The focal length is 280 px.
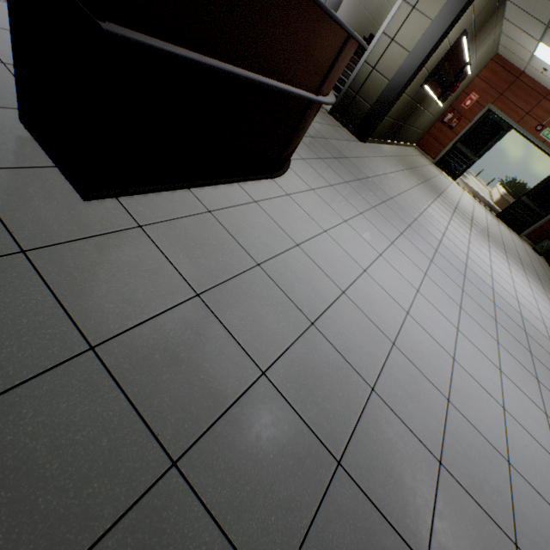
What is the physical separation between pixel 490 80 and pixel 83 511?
13.1m

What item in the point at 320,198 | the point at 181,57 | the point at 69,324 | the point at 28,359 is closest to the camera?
the point at 28,359

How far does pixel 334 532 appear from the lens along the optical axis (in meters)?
1.03

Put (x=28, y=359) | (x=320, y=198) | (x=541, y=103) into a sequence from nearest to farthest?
(x=28, y=359), (x=320, y=198), (x=541, y=103)

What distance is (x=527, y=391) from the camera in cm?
254

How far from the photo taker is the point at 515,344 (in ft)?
10.3

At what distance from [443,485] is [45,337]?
6.31 ft

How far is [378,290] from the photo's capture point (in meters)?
2.33

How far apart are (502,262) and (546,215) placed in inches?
248

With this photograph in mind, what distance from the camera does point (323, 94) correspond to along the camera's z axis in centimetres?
224

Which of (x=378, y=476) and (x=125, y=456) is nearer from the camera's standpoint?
(x=125, y=456)

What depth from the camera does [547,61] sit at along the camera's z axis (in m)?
6.73

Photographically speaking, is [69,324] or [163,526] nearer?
[163,526]

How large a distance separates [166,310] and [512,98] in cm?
1249

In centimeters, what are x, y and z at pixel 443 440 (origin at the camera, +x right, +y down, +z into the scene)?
(98, 97, 161)

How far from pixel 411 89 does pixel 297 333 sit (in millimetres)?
6554

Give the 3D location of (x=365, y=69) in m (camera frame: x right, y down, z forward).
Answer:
(1.83, -4.15, 5.54)

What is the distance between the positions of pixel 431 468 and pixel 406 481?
9.2 inches

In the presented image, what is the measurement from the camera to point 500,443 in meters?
1.86

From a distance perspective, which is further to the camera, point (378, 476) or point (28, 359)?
point (378, 476)

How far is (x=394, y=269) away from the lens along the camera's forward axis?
2.77 metres

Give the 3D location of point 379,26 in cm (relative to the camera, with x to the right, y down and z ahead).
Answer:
(337, -802, 887)

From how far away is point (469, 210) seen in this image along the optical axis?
7816 mm
